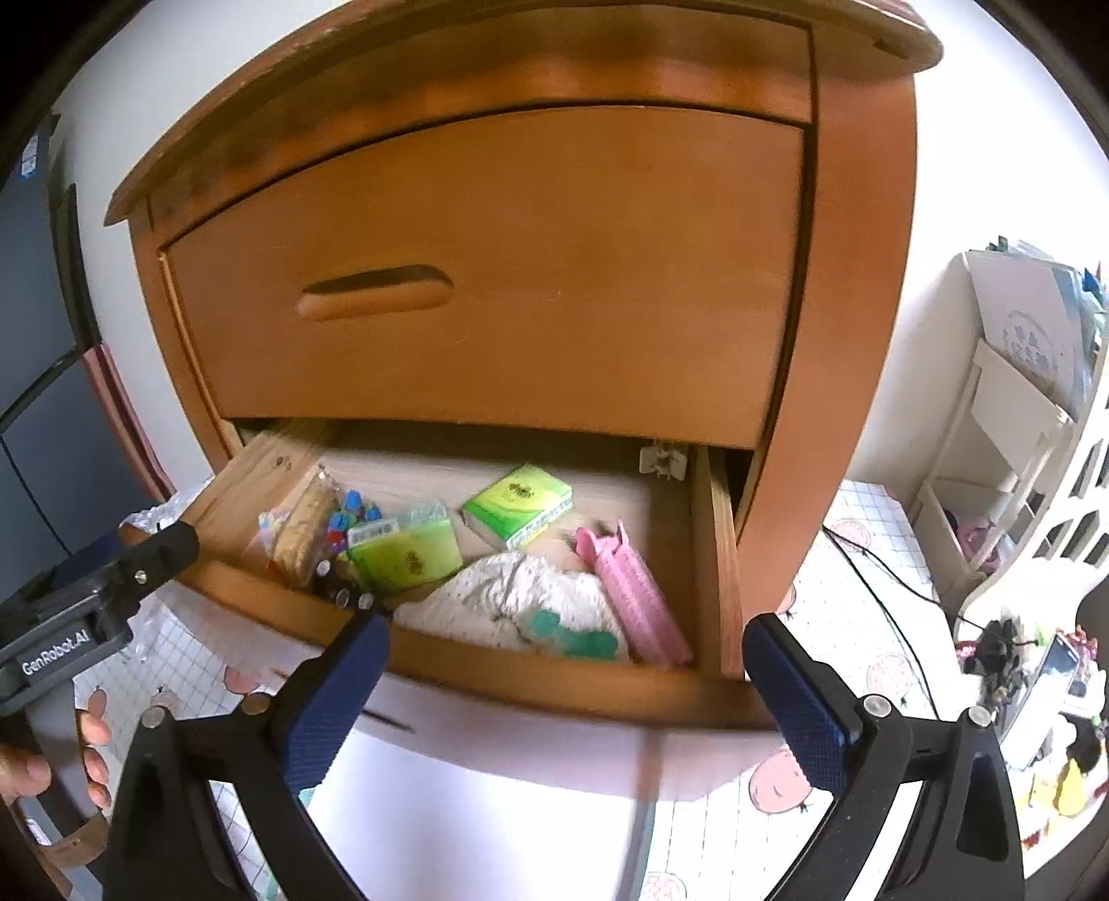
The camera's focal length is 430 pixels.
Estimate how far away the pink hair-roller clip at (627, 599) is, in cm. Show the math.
Actual span ≈ 2.8 cm
Edges: (611, 609), (655, 583)
Span in the image = √((655 - 611)² + (609 - 583)²) = 51 px
Distance from the camera = focal length · actual span / span in the image = 430 · 2.8 / 51 = 23.6 cm
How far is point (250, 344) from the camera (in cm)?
20.6
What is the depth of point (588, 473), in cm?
33.5
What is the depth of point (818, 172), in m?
0.099
